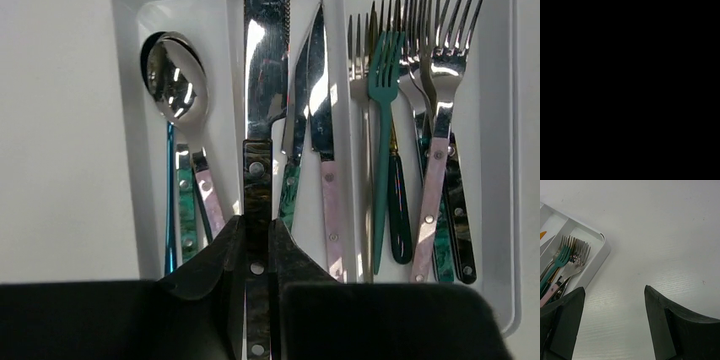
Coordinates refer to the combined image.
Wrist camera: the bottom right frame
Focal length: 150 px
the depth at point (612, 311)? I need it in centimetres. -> 27 cm
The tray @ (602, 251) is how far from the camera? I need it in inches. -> 11 in
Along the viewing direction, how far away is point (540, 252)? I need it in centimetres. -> 32 cm
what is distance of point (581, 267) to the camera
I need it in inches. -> 11 in
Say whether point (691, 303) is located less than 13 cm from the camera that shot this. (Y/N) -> N
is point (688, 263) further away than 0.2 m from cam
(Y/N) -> Y
